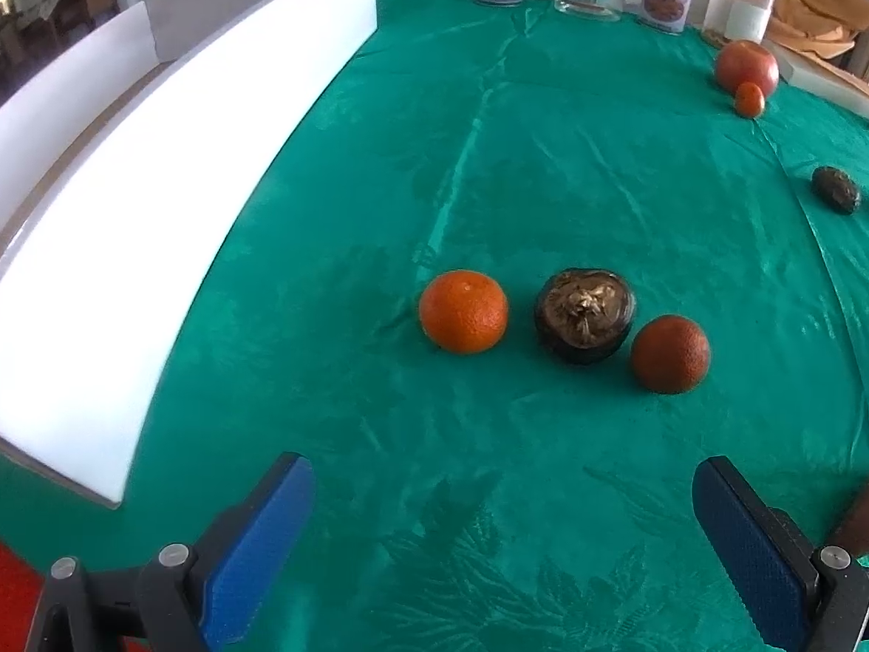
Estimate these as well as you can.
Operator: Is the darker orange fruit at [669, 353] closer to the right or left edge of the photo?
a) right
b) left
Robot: a)
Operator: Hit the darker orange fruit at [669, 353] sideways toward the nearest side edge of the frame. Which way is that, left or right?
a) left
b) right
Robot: b)
